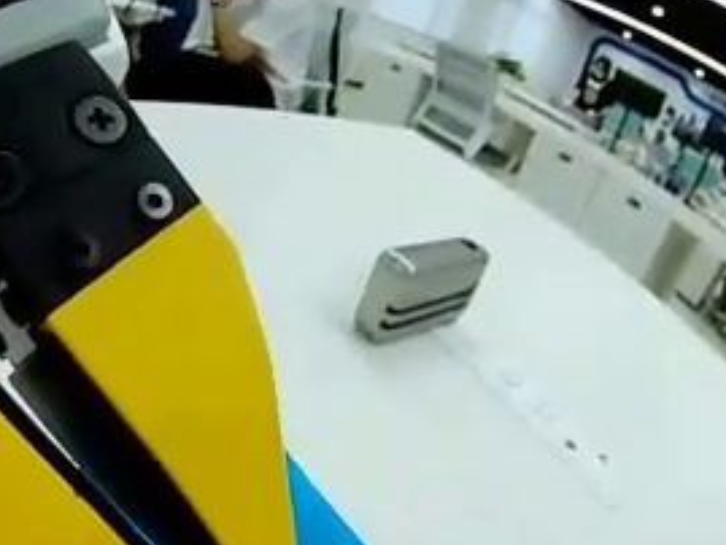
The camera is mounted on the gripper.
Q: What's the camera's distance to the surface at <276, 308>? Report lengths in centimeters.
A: 40.6
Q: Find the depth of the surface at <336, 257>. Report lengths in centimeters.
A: 51.1
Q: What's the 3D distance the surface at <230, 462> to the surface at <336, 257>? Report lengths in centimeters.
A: 45.7
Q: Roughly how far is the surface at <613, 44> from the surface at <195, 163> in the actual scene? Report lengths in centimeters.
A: 640.6
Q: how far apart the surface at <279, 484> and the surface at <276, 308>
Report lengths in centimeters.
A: 35.1
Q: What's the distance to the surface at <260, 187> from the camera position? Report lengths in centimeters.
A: 59.2
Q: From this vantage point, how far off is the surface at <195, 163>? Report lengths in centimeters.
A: 59.5
